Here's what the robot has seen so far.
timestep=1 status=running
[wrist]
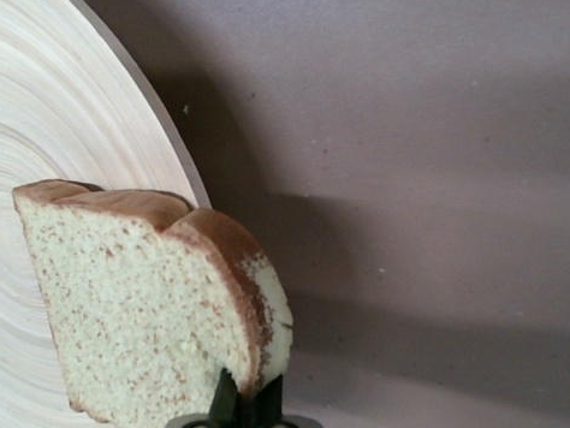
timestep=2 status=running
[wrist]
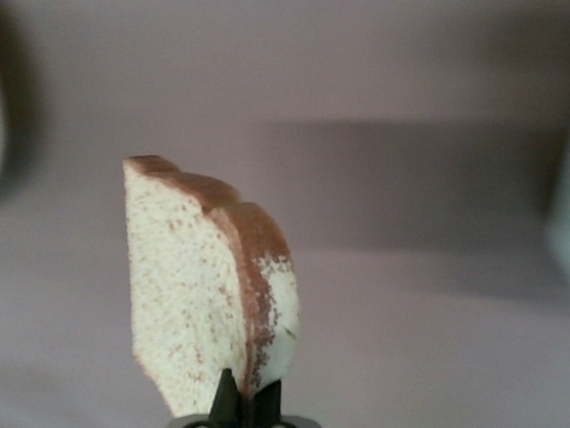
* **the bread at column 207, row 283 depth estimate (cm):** 15.0
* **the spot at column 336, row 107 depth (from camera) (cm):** 37.3
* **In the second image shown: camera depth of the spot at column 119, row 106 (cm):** 39.7
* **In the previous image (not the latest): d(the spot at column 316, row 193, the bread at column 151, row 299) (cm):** 7.5
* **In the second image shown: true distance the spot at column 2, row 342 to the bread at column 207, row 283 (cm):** 56.6
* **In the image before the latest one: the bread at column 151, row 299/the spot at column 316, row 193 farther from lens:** spot at column 316, row 193
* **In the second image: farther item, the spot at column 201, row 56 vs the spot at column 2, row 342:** spot at column 2, row 342
